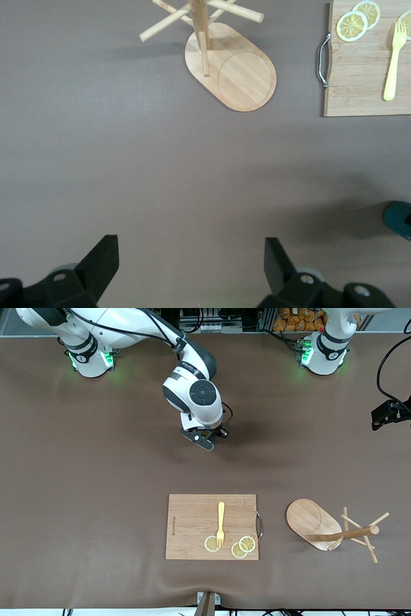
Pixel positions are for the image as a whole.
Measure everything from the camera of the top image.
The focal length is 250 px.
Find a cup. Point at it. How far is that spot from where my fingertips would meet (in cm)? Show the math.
Where the fingertips would meet: at (191, 250), depth ≈ 16.4 cm
Cup: at (399, 220), depth ≈ 54.1 cm
Forward = object depth − fingertip depth = 54.1 − 16.4 = 37.7 cm
Right of the fingertips ≈ 43.0 cm
Down from the fingertips ≈ 7.8 cm
Distance = √(forward² + right² + down²) = √(37.7² + 43.0² + 7.8²) = 57.7 cm
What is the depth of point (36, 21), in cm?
53.8
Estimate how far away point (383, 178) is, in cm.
59.1
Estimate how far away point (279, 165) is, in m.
0.589
